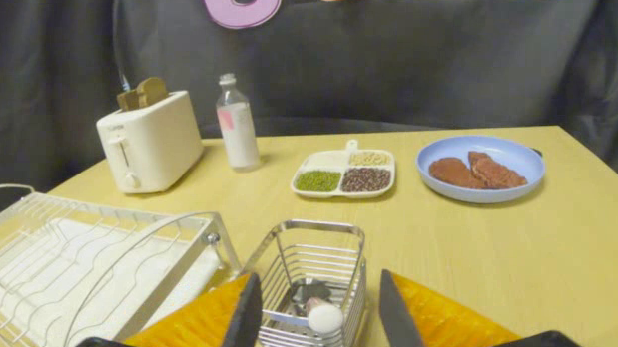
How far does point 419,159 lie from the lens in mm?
482

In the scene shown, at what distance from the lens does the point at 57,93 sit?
2.470 feet

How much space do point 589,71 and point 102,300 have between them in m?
1.069

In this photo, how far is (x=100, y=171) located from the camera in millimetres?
719

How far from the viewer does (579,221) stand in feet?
0.990

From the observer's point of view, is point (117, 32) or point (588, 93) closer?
point (588, 93)

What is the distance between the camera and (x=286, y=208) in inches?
18.44

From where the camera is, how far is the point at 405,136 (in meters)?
0.647

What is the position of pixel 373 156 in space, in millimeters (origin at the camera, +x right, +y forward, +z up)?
(112, 558, 34)

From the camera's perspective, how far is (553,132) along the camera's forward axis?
21.64 inches

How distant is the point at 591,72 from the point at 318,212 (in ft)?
2.549

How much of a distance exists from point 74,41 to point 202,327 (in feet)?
3.638

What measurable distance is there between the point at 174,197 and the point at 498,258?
0.506 meters

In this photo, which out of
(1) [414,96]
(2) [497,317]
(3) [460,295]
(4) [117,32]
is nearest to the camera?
(2) [497,317]

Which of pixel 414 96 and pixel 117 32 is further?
pixel 117 32

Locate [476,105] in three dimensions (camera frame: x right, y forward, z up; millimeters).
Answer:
(402, 695, 183)

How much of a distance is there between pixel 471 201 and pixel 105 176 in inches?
29.78

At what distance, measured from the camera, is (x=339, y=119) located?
0.822m

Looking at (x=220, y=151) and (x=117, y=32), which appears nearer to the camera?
(x=220, y=151)

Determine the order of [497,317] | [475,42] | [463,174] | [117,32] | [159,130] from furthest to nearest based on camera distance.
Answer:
[117,32], [475,42], [159,130], [463,174], [497,317]

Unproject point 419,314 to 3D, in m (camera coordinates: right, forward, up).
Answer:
(0.039, 0.104, -0.060)

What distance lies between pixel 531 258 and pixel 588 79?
65.5cm

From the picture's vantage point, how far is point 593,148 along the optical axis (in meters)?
0.631
